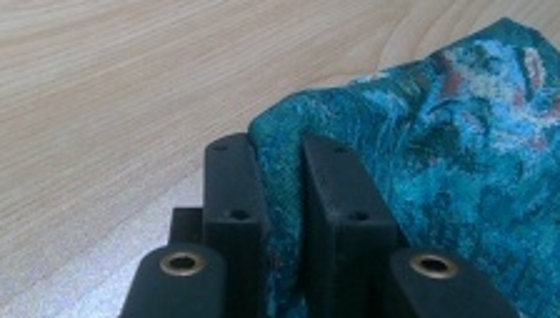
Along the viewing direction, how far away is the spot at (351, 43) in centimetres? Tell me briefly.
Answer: The range from the camera to the spot at (351, 43) is 24.7 centimetres.
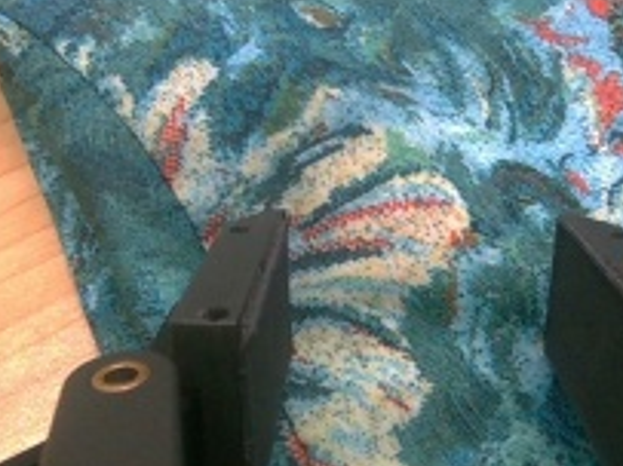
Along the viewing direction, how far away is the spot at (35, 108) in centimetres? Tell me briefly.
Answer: The range from the camera to the spot at (35, 108) is 12.5 centimetres.
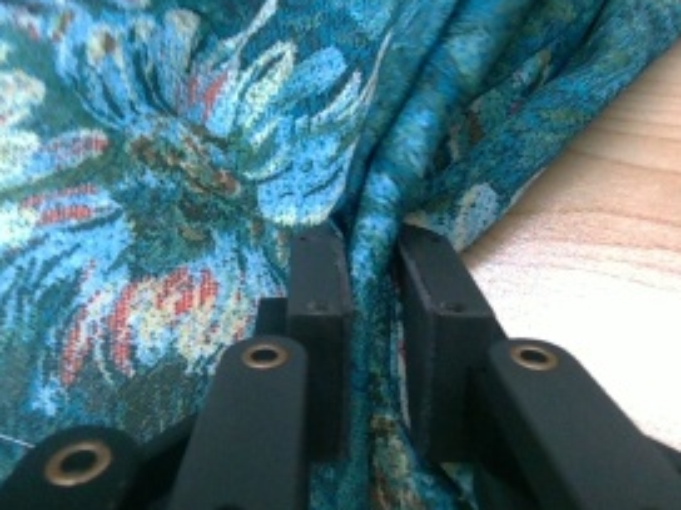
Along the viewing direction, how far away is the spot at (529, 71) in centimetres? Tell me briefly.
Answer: The range from the camera to the spot at (529, 71) is 10.5 centimetres.
